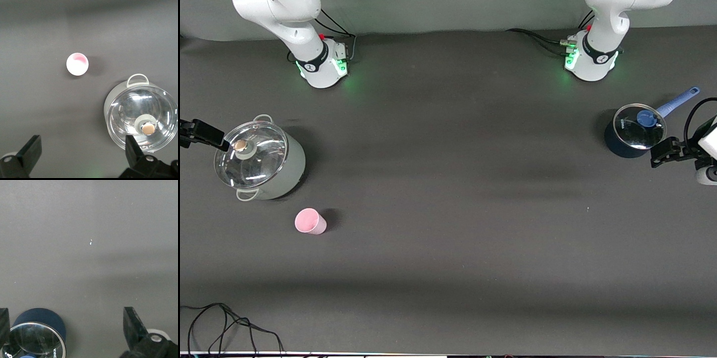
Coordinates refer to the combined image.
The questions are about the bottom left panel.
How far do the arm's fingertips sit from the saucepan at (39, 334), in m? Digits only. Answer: 0.385
